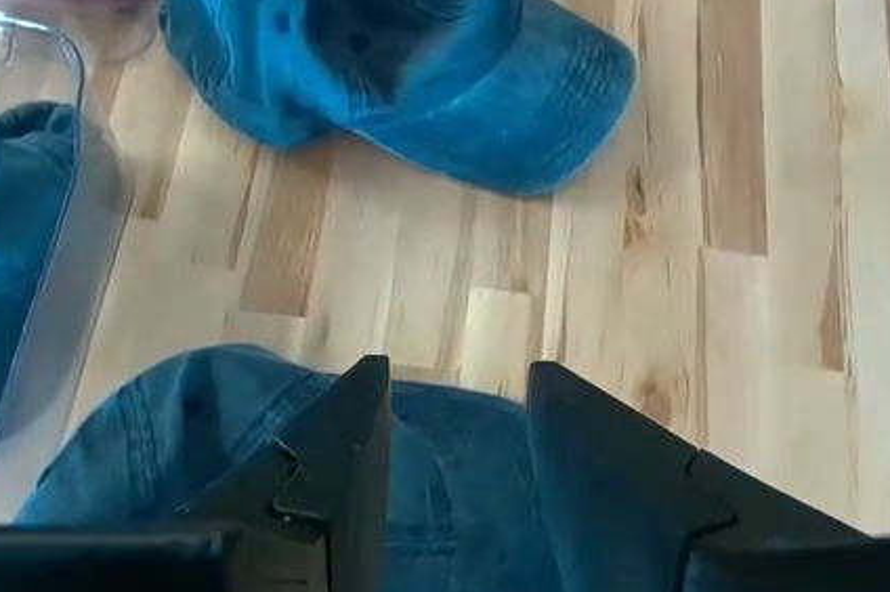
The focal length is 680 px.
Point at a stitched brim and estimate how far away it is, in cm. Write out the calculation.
Pixel: (521, 131)
Edges: (440, 173), (605, 34)
Span in pixels = √((605 − 440)² + (173 − 34)²) = 216 px
Real span ≈ 12.6 cm
Depth = focal length × real span / span in pixels = 680 × 12.6 / 216 = 39.7 cm
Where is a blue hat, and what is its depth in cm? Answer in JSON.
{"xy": [357, 26], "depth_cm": 35.6}
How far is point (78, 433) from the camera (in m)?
0.296
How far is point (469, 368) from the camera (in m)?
0.379
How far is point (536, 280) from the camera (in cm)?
39.6
